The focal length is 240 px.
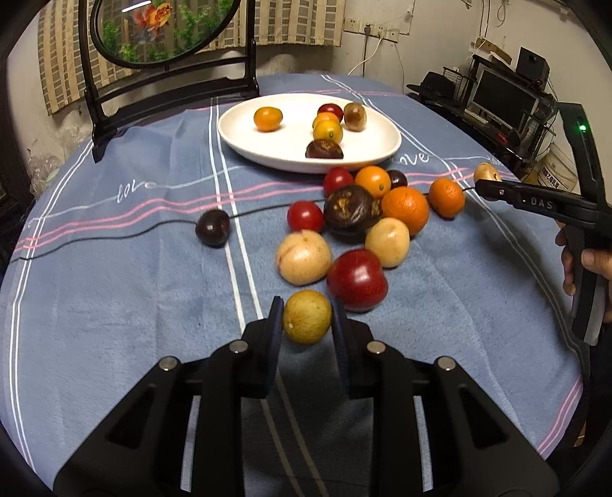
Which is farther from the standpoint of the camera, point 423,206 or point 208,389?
point 423,206

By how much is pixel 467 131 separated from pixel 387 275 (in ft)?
3.576

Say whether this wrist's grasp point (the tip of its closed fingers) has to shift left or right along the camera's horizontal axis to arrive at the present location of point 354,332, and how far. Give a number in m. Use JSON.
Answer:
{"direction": "right", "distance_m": 0.020}

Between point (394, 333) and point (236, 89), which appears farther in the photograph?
point (236, 89)

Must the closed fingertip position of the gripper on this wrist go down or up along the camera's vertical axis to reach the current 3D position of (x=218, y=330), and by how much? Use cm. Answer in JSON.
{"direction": "down", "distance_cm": 2.3}

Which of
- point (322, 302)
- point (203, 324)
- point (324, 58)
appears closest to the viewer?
point (322, 302)

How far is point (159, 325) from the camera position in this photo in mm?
135

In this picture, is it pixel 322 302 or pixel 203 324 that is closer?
pixel 322 302

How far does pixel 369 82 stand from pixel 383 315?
2.113 ft

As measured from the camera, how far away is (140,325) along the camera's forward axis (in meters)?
0.131

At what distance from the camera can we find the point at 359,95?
0.442 m

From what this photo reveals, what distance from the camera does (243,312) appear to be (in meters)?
0.152

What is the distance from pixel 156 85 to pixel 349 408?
1223 mm

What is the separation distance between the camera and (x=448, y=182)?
20.9cm

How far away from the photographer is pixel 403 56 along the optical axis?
0.925 m

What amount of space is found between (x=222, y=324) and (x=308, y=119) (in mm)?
330

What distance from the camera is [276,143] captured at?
289mm

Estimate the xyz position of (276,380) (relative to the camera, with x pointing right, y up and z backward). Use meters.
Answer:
(-0.018, -0.083, -0.123)

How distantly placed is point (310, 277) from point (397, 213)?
3.60 inches

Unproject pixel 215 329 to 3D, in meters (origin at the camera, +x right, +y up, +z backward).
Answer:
(-0.060, -0.058, -0.141)

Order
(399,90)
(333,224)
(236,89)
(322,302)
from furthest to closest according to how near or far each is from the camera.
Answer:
(399,90)
(236,89)
(333,224)
(322,302)

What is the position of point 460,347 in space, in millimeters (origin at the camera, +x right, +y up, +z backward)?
(116, -78, -134)

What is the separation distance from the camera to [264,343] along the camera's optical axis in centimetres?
8.0

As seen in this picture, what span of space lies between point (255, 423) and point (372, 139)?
357 mm

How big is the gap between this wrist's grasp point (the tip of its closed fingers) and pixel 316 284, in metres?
0.040

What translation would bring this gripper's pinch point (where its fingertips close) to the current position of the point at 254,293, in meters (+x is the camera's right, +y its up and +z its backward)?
(-0.037, -0.001, -0.033)

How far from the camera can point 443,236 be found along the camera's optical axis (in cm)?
20.9
